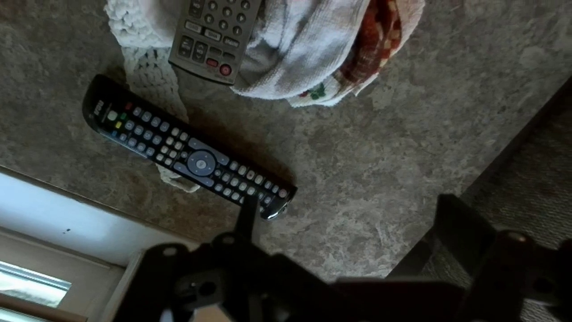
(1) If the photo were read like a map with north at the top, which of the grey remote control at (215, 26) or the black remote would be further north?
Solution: the grey remote control
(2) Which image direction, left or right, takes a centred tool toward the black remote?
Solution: left
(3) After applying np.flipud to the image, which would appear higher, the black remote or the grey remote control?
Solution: the black remote
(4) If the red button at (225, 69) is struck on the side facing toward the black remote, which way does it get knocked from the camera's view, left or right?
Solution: right
